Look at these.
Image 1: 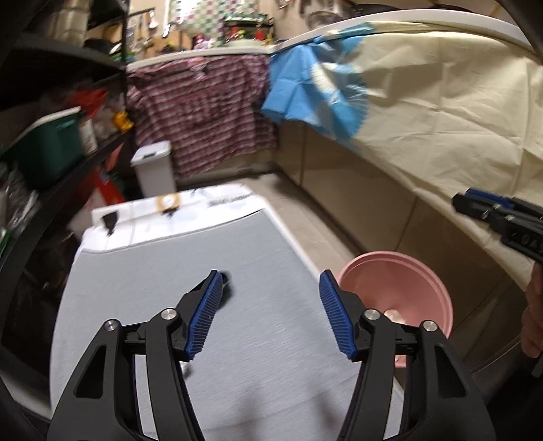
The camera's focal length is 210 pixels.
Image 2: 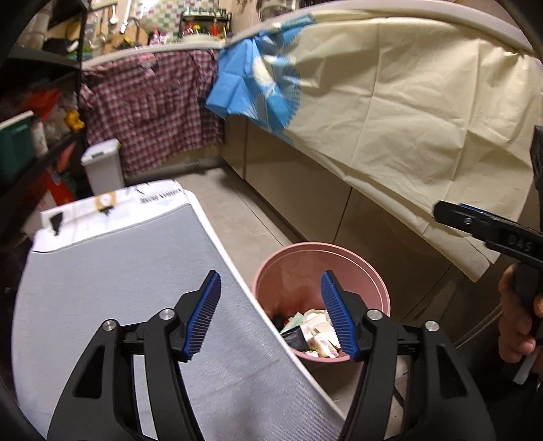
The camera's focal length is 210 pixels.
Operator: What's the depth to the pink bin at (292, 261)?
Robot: 16.8in, roughly.
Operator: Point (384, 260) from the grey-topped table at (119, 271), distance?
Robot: Roughly 21.3in in a straight line.
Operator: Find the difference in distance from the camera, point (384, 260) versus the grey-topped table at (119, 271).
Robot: Just about 6.5in.
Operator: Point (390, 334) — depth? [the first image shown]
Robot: It's roughly 2.4in from the lens.
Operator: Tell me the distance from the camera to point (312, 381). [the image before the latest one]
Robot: Roughly 7.0in.
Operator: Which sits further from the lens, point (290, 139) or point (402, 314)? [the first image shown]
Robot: The more distant is point (290, 139).
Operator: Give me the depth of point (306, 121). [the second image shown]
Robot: It's 18.0in away.
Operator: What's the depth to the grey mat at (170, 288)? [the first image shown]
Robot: Estimated at 11.1in.
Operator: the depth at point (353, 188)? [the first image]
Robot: Roughly 26.0in from the viewpoint.
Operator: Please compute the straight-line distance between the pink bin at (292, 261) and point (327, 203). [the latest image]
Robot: About 8.7in.
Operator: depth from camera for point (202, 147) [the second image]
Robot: Roughly 46.2in.
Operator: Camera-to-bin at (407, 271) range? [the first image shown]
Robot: Roughly 14.8in from the viewpoint.
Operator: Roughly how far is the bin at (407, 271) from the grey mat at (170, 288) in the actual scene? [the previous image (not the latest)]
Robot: roughly 18.1in
